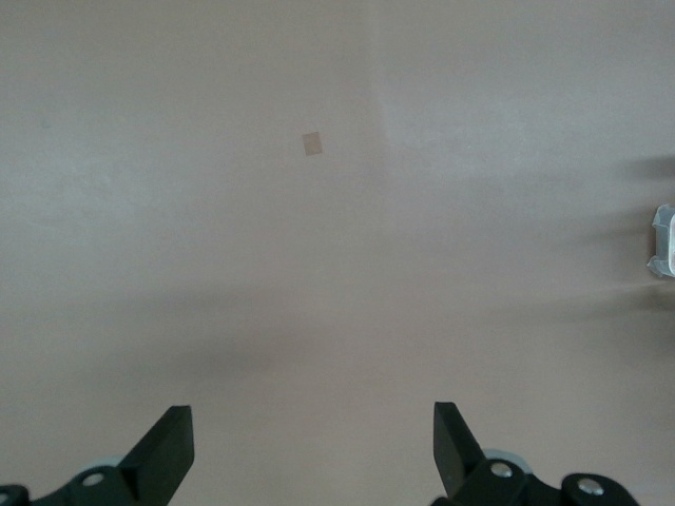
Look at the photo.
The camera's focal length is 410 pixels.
How far off is point column 110, row 281 from whoever took this picture in inches?
=> 23.2 inches
Along the viewing direction, how far away is point column 271, row 236 in inches?
=> 22.9 inches
Quick one: depth of point column 116, row 105 in inches?
=> 22.0 inches
